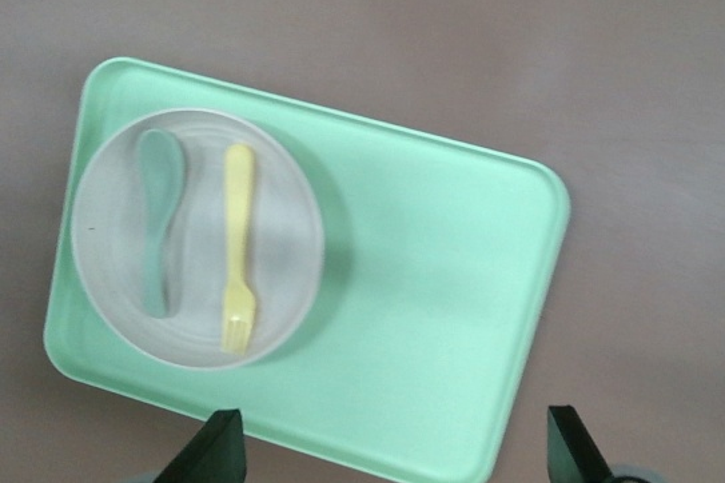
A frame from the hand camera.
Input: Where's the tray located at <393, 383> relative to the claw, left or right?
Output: The lateral correction needed for the tray located at <393, 383> is to the left.
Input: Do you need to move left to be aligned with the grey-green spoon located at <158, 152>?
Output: Yes.
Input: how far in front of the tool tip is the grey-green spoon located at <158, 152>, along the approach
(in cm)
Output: The approach depth from the fingertips to the grey-green spoon located at <158, 152> is about 22.9 cm.
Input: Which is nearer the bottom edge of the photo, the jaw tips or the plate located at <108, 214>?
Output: The jaw tips are nearer the bottom of the photo than the plate located at <108, 214>.
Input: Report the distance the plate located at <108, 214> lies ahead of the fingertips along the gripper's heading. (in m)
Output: The gripper's remaining advance to be level with the plate located at <108, 214> is 0.243 m.
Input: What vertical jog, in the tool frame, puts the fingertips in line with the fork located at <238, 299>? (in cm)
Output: The TCP, moving up or down in the gripper's frame to center on the fork located at <238, 299>, needs to go 2.2 cm down.
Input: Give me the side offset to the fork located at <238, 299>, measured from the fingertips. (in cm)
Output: Taken left-right from the claw, the fork located at <238, 299> is located 13.6 cm left.
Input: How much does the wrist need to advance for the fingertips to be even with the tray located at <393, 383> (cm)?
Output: The remaining forward travel before the fingers are even with the tray located at <393, 383> is 22.9 cm.
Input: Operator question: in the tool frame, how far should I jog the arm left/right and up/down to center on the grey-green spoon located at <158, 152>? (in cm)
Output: To line the gripper up with the grey-green spoon located at <158, 152> in its own frame, it should move 18.8 cm left and 9.0 cm up.
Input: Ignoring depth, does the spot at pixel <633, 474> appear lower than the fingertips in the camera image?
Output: Yes.
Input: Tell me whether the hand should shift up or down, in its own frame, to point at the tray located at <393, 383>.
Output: To aim directly at the tray located at <393, 383>, the end effector must shift, in its own frame, down.
